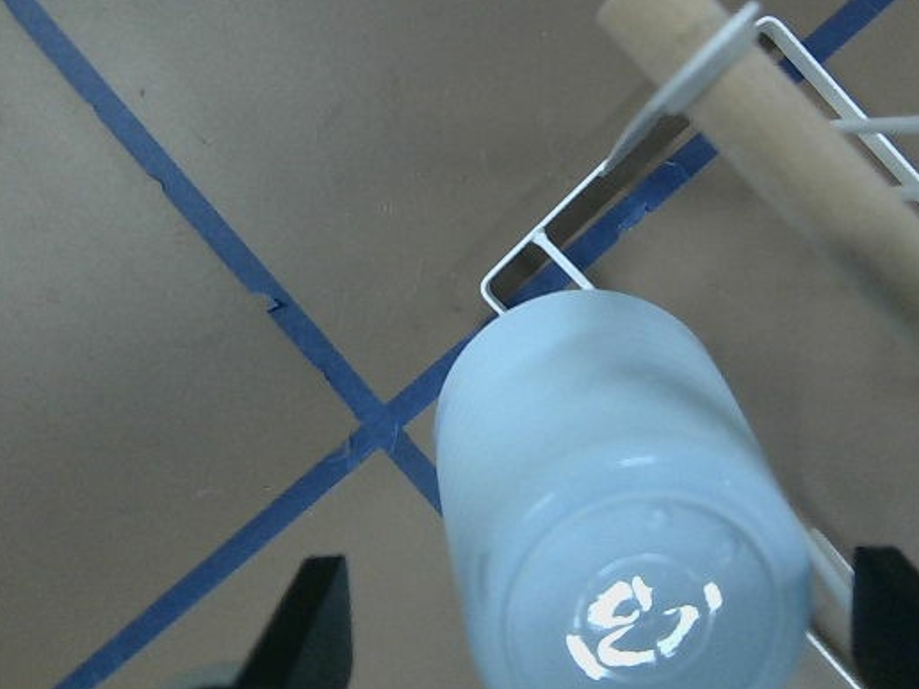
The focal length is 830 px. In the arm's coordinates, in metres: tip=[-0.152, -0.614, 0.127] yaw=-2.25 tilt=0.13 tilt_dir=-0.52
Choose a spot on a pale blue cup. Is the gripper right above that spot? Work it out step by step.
Pale blue cup: pixel (627, 547)
Where the gripper would land: (595, 570)
Gap right in the picture ≈ 0.004 m
Gap up in the picture ≈ 0.015 m
Picture right, in the arm's axes = (cos(yaw), sin(yaw)) = (cos(-2.25), sin(-2.25)) = (-0.628, -0.778)
Picture up, in the arm's axes = (-sin(yaw), cos(yaw)) = (0.778, -0.628)
Move = gap right × picture right + gap up × picture up = 0.004 × (-0.628, -0.778) + 0.015 × (0.778, -0.628) = (0.009, -0.013) m
Goal = tip + move = (-0.152, -0.614) + (0.009, -0.013) = (-0.143, -0.627) m
Distance to move = √(0.009² + (-0.013)²) = 0.016 m
Lined up (within 0.02 m)? 0.016 < 0.02, so yes
